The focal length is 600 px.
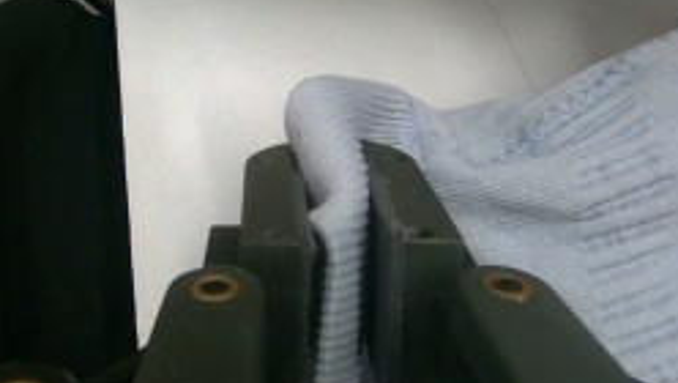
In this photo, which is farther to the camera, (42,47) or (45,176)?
(42,47)

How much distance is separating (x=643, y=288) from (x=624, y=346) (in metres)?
0.012

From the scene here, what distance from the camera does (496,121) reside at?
0.460 feet

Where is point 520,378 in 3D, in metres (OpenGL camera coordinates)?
(0.016, -0.017, -0.058)

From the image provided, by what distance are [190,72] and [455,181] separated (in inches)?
3.27

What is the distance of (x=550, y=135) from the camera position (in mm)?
133

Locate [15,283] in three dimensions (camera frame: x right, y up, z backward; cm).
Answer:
(-11.2, -3.2, -19.6)

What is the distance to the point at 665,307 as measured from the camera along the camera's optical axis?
0.361ft

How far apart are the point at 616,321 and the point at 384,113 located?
54mm

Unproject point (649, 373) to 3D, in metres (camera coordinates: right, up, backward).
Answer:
(0.050, -0.030, -0.105)

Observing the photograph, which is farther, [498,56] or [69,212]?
[69,212]

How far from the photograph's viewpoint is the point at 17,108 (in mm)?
226

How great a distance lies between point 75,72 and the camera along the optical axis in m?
0.242

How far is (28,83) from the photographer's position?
0.233 metres

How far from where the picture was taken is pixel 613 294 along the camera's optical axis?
113 mm

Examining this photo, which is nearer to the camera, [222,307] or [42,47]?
[222,307]

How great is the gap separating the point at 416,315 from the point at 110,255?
0.157 metres

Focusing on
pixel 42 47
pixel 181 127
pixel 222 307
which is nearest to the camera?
pixel 222 307

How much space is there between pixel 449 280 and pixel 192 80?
0.356 ft

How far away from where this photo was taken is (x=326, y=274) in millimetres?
85

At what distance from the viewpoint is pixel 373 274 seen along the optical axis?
0.284ft

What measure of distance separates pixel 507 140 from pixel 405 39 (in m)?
0.050

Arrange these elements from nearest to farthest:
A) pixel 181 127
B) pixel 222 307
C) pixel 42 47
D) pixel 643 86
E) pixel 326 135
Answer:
pixel 222 307
pixel 326 135
pixel 643 86
pixel 181 127
pixel 42 47
